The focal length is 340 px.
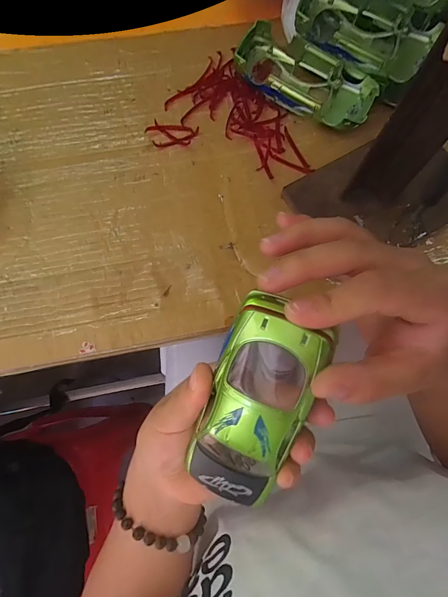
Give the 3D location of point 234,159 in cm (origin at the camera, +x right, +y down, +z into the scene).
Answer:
(1.0, -12.8, 31.5)

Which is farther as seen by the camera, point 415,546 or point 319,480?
point 319,480

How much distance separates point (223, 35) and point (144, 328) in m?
0.308

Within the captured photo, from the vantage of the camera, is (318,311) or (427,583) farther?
(427,583)

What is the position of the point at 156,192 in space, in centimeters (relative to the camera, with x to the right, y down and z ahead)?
(-6.0, -9.5, 30.4)

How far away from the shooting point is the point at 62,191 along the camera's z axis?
0.301 m

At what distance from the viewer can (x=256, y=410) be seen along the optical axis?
0.157 metres

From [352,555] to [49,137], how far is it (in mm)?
394

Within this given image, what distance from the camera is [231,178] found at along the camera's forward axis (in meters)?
0.311

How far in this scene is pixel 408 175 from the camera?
0.252 metres

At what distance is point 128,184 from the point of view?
305 mm

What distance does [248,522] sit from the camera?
23.2 centimetres

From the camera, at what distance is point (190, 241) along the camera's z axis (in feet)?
0.969

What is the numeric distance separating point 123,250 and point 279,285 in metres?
0.178

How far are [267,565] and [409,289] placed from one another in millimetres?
173

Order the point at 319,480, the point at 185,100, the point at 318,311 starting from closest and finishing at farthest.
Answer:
the point at 318,311 → the point at 319,480 → the point at 185,100

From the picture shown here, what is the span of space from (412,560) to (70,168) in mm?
373

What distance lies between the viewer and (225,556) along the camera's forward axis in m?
0.212

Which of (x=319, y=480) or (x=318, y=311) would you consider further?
(x=319, y=480)

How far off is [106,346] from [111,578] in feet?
0.567

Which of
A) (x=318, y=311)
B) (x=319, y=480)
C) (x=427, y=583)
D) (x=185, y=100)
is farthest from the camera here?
(x=185, y=100)

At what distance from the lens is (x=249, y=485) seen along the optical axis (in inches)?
7.45

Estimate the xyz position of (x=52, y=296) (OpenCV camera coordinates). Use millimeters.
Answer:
(-139, -1, 278)
